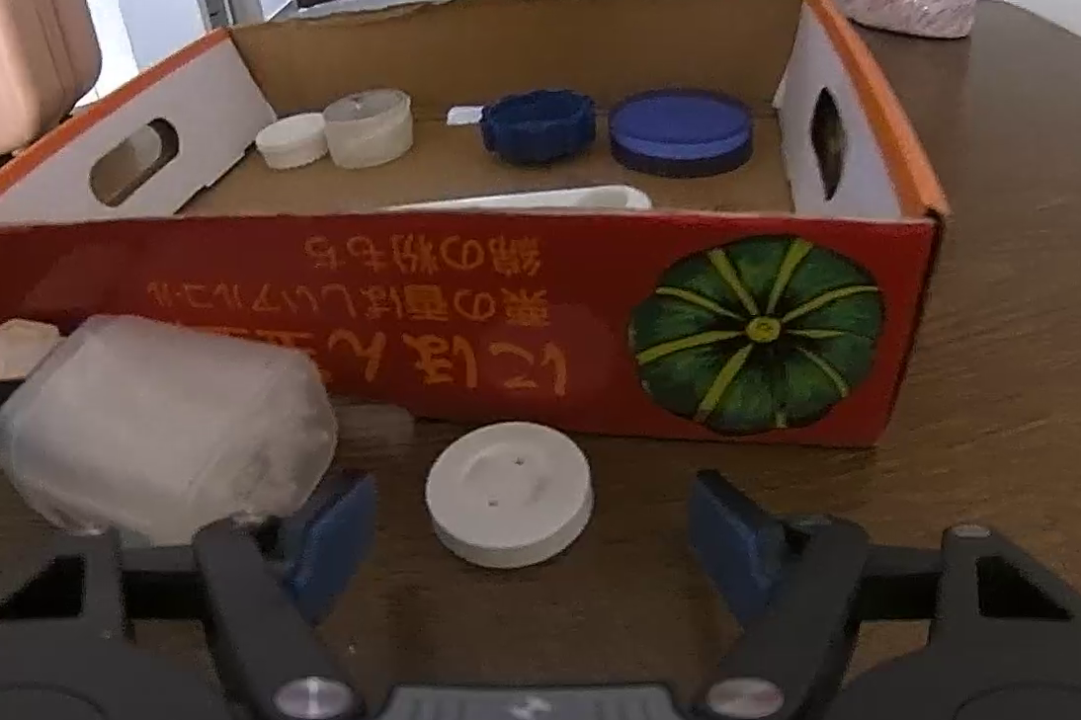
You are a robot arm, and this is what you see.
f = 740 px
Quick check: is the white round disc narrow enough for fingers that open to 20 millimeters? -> no
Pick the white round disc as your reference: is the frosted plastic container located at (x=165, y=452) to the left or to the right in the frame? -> left
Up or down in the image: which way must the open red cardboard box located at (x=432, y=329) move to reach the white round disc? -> down
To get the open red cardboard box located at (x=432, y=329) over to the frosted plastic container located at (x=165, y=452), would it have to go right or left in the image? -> left
